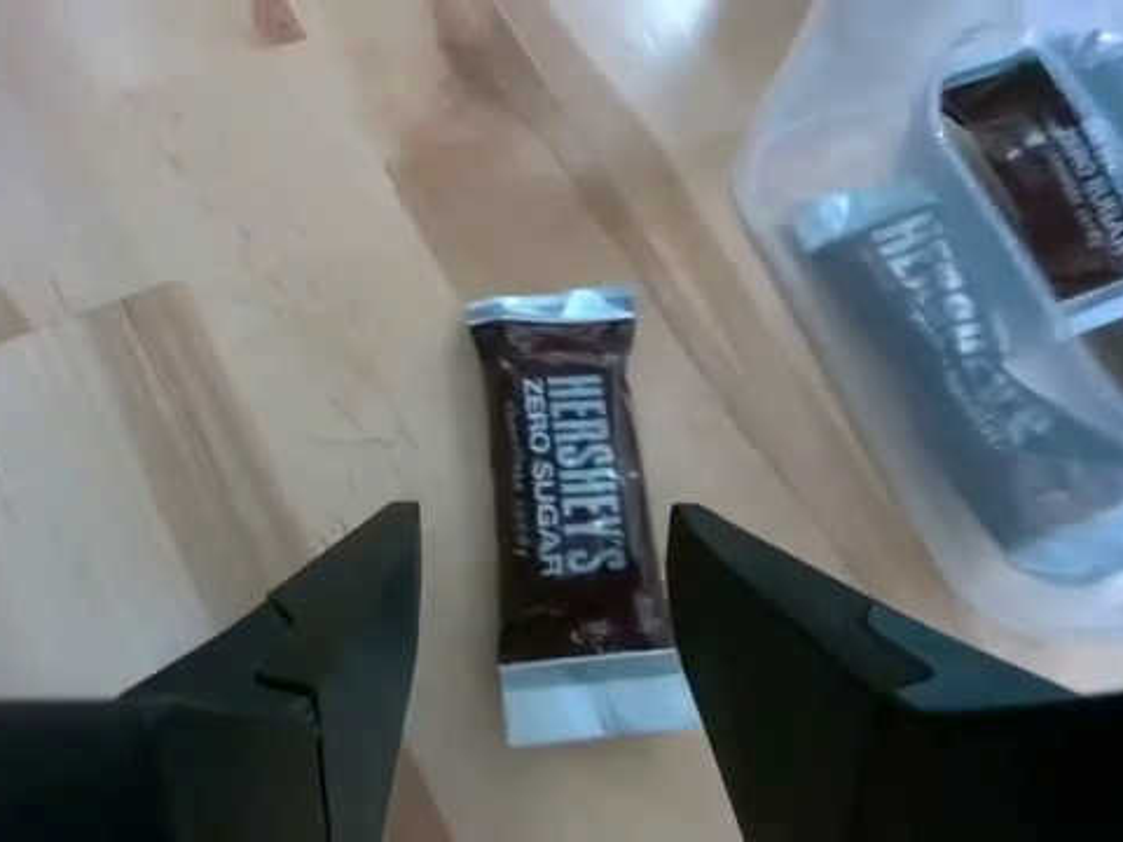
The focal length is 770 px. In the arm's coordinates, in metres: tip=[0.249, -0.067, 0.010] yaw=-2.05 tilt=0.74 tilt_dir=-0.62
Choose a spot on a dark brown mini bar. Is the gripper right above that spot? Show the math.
Dark brown mini bar: pixel (562, 527)
Where the gripper would land: (539, 571)
Offset right in the image ≈ 0.004 m
Offset up in the image ≈ 0.008 m
Image right, in the arm's axes = (cos(yaw), sin(yaw)) = (cos(-2.05), sin(-2.05)) = (-0.461, -0.887)
Image up, in the arm's axes = (-sin(yaw), cos(yaw)) = (0.887, -0.461)
Move = offset right × image right + offset up × image up = 0.004 × (-0.461, -0.887) + 0.008 × (0.887, -0.461) = (0.005, -0.007) m
New position = tip + move = (0.249, -0.067) + (0.005, -0.007) = (0.254, -0.074) m
Length of the move = √(0.005² + (-0.007)²) = 0.009 m
Lined up (within 0.02 m)? 0.009 < 0.02, so yes
